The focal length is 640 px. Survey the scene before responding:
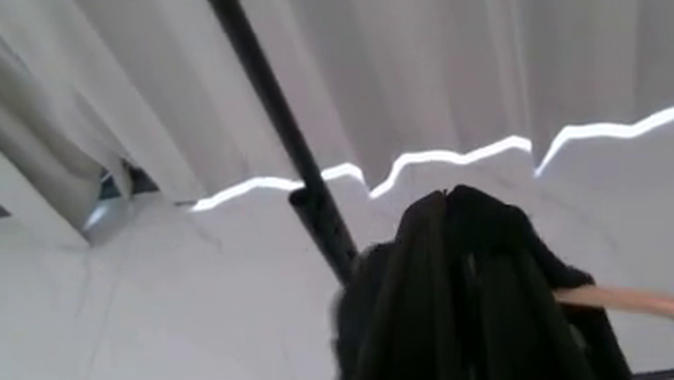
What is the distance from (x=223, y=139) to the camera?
5.303 feet

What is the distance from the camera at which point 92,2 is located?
128.6 centimetres

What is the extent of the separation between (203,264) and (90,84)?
0.483 meters

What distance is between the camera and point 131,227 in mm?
1735

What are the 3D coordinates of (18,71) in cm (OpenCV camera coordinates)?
(-69.2, -25.7, 147.3)

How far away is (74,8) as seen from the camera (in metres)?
1.279

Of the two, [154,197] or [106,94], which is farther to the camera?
[154,197]

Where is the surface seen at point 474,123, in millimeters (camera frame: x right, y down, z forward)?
(331, -156, 1496)

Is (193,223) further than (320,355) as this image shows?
Yes

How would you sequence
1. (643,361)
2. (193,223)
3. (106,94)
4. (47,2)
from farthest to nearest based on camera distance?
(193,223), (106,94), (47,2), (643,361)

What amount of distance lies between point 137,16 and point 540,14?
805 millimetres

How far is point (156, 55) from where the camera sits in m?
1.402

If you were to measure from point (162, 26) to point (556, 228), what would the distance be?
937 mm

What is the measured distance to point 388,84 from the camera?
1.443 meters

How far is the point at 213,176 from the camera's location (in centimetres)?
168.9

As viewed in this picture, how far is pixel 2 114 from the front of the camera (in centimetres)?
151.7

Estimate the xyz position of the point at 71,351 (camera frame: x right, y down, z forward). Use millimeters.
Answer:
(-627, 387, 1542)

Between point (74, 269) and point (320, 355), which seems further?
point (74, 269)

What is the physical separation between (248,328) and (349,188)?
43.1 centimetres

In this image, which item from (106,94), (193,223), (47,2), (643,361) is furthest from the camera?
(193,223)

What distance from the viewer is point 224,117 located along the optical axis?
1.549m

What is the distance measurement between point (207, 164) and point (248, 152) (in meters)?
0.109

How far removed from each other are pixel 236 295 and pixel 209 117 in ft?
1.401
